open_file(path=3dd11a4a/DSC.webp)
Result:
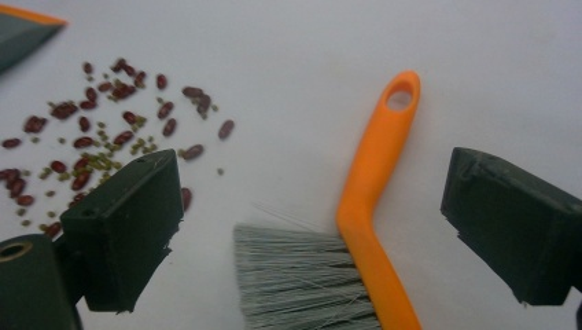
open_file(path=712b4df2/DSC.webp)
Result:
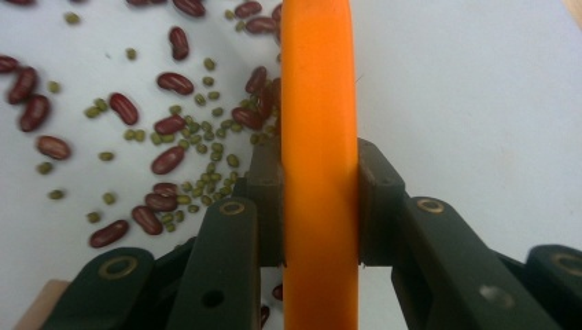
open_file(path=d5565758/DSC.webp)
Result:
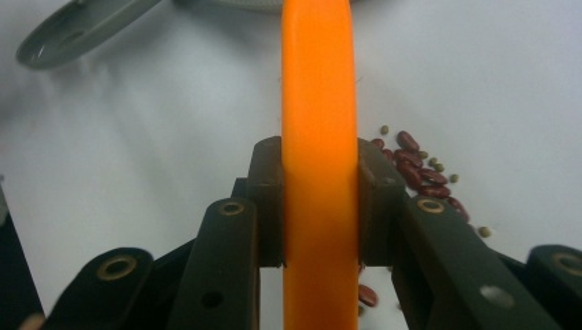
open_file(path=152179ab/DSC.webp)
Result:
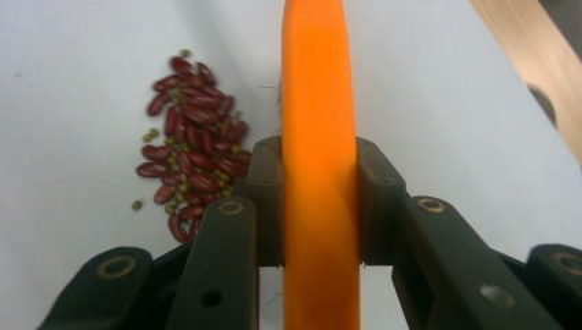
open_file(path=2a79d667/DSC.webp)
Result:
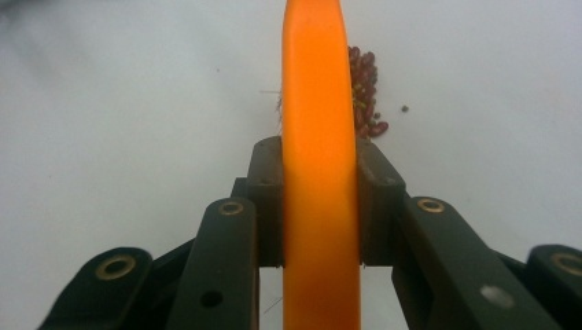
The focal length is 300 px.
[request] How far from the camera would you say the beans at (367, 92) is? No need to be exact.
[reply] 207 mm
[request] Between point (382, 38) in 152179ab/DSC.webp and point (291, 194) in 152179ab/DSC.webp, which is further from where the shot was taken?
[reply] point (382, 38) in 152179ab/DSC.webp
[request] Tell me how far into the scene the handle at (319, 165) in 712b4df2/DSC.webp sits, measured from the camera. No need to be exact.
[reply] 72 mm
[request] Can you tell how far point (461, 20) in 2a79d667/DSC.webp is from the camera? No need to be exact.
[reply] 230 mm
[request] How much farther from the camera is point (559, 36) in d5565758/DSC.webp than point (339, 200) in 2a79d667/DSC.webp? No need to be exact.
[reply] 95 mm
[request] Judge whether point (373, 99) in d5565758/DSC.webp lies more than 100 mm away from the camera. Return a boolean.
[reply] true
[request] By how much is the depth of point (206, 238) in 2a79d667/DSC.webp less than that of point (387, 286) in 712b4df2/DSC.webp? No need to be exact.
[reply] 99 mm
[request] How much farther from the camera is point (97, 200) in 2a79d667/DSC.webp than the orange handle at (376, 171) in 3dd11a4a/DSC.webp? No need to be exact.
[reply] 36 mm
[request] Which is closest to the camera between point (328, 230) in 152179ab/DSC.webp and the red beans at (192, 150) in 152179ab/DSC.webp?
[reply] point (328, 230) in 152179ab/DSC.webp
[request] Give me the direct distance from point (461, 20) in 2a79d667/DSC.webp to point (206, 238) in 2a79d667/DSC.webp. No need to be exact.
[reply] 259 mm
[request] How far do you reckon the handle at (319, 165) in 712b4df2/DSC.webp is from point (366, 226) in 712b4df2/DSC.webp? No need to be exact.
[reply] 18 mm
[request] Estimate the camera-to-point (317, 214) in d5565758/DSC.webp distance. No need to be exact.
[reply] 72 mm
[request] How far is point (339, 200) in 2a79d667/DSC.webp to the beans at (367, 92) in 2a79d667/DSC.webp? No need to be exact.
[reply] 144 mm
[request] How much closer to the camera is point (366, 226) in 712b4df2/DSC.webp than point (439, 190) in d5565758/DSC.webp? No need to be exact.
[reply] 95 mm
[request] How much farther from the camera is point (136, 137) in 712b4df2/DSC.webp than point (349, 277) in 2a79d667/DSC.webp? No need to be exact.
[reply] 54 mm
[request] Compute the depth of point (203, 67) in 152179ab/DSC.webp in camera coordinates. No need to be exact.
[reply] 173 mm
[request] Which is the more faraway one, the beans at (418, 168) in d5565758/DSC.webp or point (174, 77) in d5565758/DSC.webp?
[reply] point (174, 77) in d5565758/DSC.webp
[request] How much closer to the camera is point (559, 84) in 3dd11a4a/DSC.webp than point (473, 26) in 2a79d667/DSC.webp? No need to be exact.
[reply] 40 mm
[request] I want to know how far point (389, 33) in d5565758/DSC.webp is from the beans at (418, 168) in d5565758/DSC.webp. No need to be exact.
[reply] 89 mm
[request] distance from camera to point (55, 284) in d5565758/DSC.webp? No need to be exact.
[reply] 181 mm
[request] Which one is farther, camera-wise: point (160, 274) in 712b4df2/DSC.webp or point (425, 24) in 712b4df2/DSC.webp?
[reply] point (425, 24) in 712b4df2/DSC.webp
